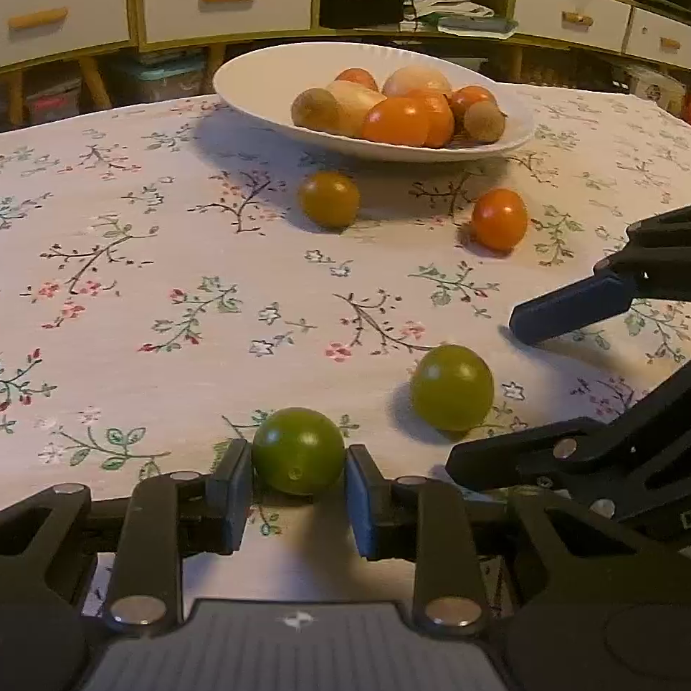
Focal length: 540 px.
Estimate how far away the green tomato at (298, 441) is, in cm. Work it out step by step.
True span ~ 2.6 cm
Edge pixels: (298, 408), (298, 494)
Apparent span = 494 - 408 = 86 px
Depth = focal length * true span / apparent span = 540 * 2.6 / 86 = 16.3 cm
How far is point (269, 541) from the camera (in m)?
0.151
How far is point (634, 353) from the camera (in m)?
0.211
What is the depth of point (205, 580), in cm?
13.9
